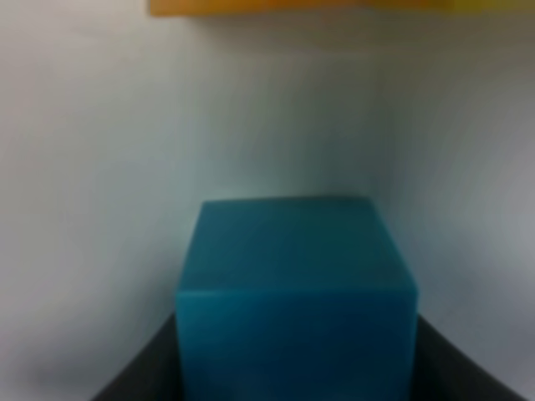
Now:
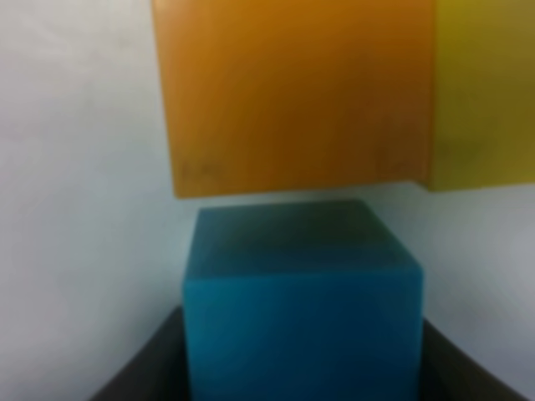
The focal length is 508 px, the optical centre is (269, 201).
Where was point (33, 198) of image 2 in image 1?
out of view
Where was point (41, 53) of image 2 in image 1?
out of view
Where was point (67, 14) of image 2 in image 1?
out of view
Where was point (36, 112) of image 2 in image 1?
out of view
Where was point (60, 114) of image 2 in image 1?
out of view
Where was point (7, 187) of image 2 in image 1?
out of view
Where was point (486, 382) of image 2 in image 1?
on the gripper
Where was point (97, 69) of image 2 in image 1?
out of view
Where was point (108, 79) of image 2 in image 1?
out of view
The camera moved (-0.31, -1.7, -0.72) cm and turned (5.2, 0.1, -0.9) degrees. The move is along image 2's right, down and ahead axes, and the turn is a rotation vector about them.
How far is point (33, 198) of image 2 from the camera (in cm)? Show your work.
Match in image 1: out of view, so can't triangulate
Estimated depth ~ 10.9 cm
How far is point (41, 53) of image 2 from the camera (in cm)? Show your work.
Match in image 1: out of view, so can't triangulate
Estimated depth ~ 10.2 cm
